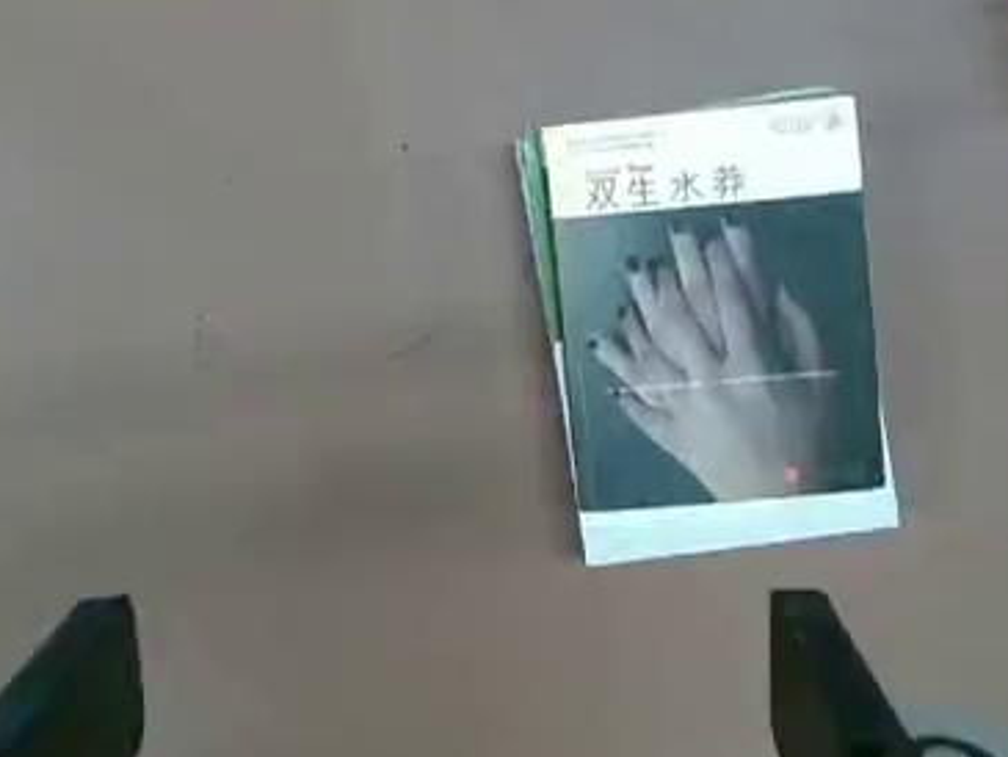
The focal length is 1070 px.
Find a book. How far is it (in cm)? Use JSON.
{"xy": [700, 244], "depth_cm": 57.1}
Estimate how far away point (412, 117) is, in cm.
62.8
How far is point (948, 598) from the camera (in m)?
0.624
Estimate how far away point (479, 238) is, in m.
0.628
